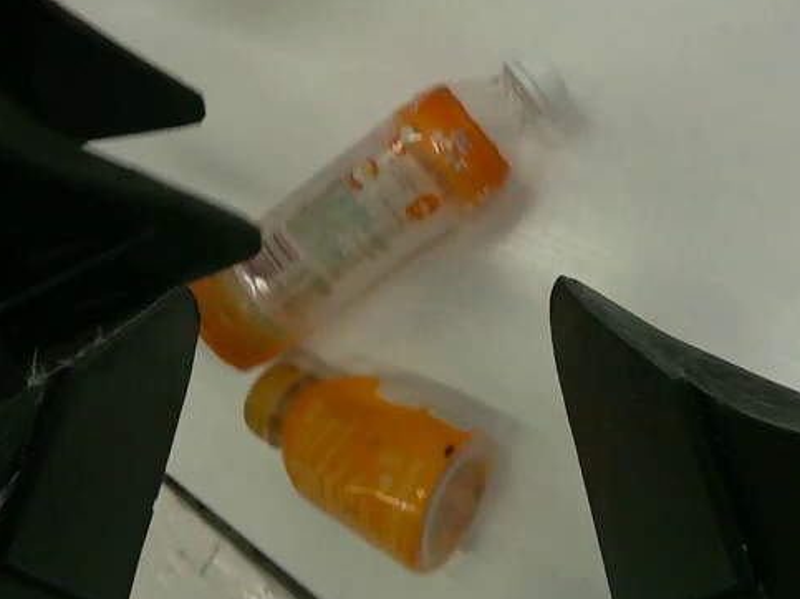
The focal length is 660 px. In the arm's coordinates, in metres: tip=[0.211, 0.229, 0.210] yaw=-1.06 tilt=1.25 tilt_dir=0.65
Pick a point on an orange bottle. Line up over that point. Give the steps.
Orange bottle: pixel (401, 475)
Where the gripper would land: (541, 374)
Offset right in the image ≈ -0.050 m
Offset up in the image ≈ -0.042 m
Image right, in the arm's axes = (cos(yaw), sin(yaw)) = (cos(-1.06), sin(-1.06)) = (0.489, -0.872)
Image up, in the arm's axes = (-sin(yaw), cos(yaw)) = (0.872, 0.489)
Move = offset right × image right + offset up × image up = -0.050 × (0.489, -0.872) + (-0.042) × (0.872, 0.489) = (-0.061, 0.023) m
Target = tip + move = (0.211, 0.229) + (-0.061, 0.023) = (0.150, 0.252) m
Length of the move = √((-0.061)² + 0.023²) = 0.065 m
Lined up before the move (within 0.02 m)? 0.065 ≥ 0.02, so no
